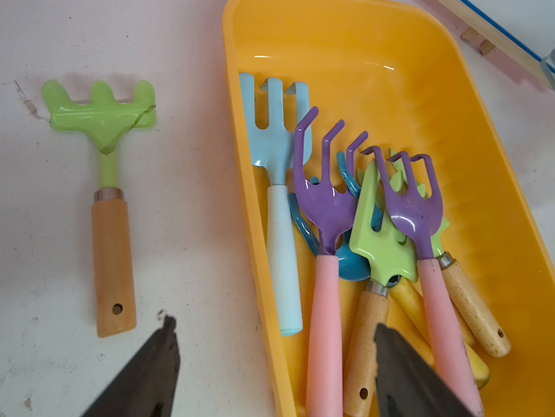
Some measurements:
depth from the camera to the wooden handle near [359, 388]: 226 millimeters
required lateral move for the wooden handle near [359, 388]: right
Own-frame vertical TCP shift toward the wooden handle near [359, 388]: down
